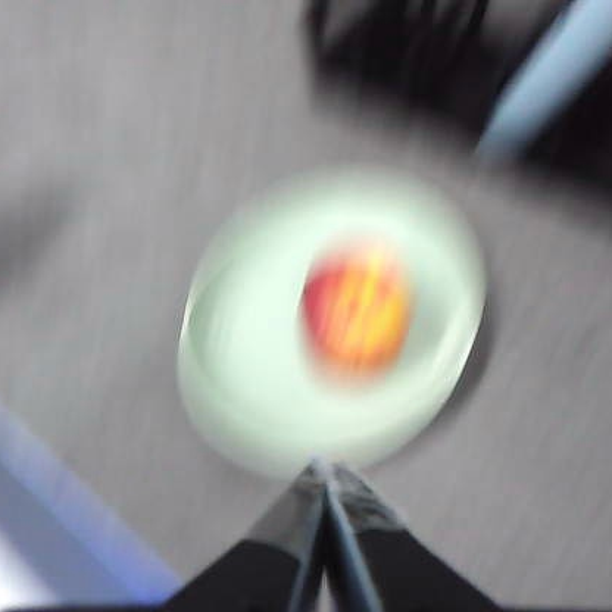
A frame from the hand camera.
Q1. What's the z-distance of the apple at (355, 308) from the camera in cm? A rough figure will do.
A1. 38cm.

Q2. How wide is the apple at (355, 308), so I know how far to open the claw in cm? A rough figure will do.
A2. 7cm.

